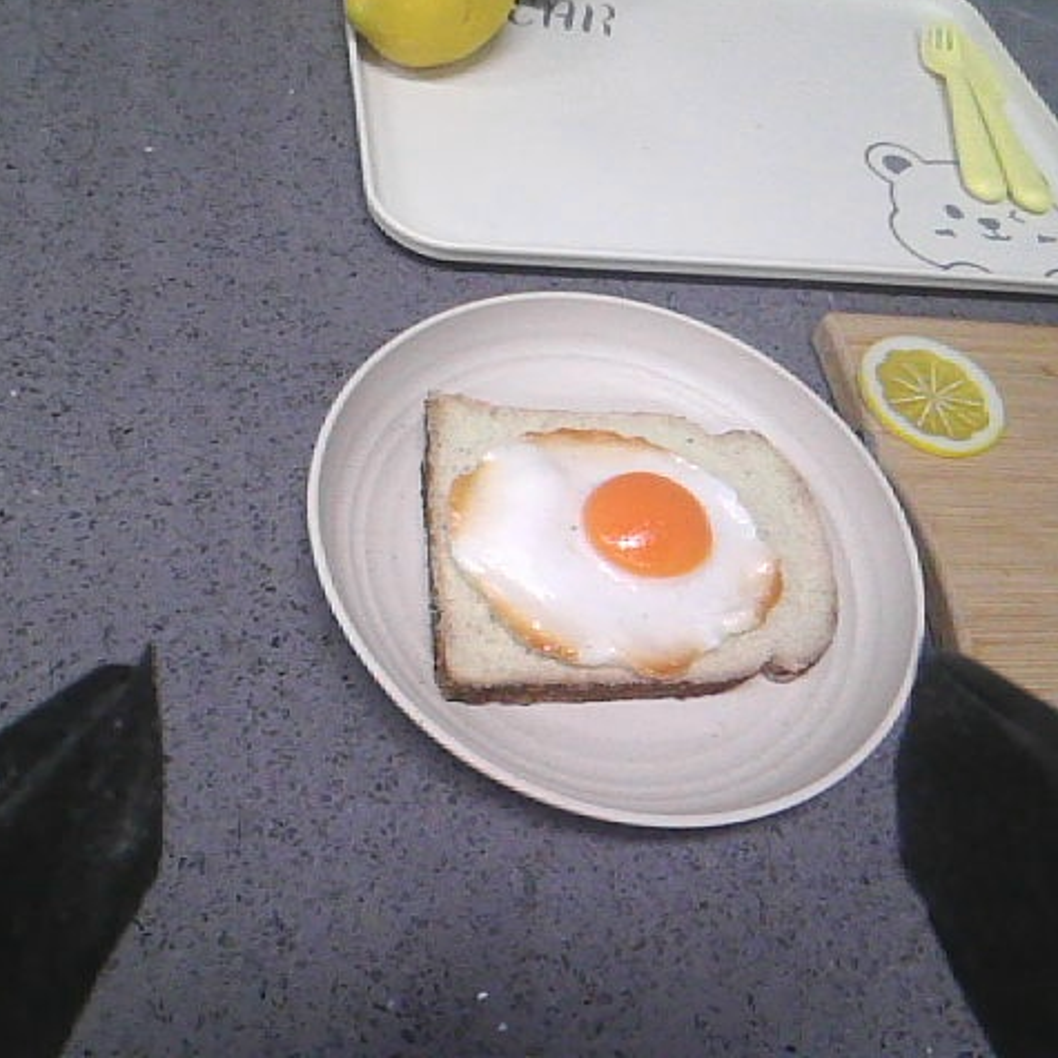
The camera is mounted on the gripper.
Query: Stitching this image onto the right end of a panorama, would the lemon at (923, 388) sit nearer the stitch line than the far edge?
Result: no
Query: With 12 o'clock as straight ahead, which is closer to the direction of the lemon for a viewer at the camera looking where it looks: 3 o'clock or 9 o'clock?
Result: 3 o'clock
